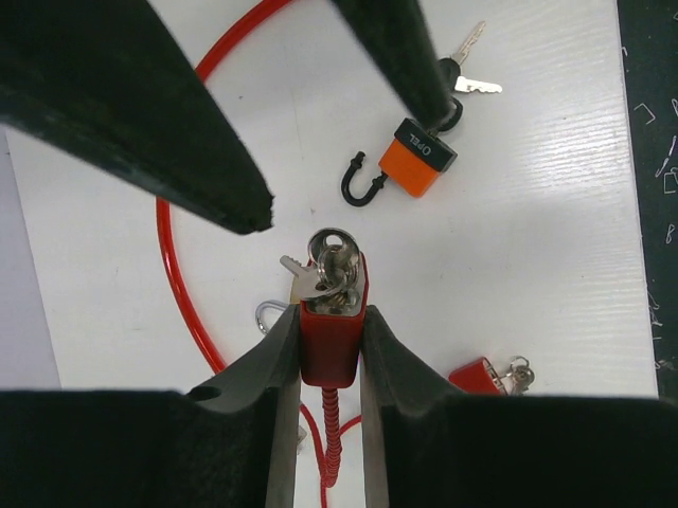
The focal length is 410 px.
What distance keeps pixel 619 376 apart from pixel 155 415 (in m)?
0.329

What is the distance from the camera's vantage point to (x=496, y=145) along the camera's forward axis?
0.293 metres

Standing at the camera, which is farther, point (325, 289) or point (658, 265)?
point (658, 265)

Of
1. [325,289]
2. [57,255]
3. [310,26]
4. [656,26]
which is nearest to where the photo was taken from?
[325,289]

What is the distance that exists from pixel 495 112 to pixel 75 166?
0.485 meters

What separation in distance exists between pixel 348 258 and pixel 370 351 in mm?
28

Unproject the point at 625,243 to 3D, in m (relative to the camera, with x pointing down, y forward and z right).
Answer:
(-0.010, 0.268, 0.187)

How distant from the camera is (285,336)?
4.11 inches

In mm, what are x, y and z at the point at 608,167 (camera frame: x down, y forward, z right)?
(-60, 266, 174)

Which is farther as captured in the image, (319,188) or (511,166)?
(319,188)

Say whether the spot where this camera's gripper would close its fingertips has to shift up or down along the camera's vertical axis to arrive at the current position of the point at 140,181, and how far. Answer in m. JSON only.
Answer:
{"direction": "up", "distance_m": 0.030}

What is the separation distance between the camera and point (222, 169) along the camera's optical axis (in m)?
0.070

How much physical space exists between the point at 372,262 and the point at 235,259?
14.7 cm

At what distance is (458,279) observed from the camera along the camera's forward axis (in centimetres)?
31.8

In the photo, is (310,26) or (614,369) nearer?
(614,369)

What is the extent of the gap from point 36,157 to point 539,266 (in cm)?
61.0

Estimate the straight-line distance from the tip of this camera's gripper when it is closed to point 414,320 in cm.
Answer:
20.1

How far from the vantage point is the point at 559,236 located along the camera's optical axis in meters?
0.283

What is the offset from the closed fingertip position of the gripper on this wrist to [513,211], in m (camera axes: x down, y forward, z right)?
(-0.053, 0.145, 0.127)

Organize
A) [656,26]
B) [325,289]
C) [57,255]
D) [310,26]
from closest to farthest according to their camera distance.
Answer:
[325,289] < [656,26] < [310,26] < [57,255]

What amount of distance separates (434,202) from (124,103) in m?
0.283

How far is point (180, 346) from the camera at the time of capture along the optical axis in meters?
0.465

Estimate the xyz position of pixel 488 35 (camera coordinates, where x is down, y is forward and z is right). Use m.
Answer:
(-0.157, 0.284, 0.103)

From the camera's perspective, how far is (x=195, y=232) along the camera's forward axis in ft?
1.412

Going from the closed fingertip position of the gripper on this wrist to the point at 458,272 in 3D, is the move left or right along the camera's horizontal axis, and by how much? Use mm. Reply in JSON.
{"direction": "right", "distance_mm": 93}

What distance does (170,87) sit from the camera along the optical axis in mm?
63

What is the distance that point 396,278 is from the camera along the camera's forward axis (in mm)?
339
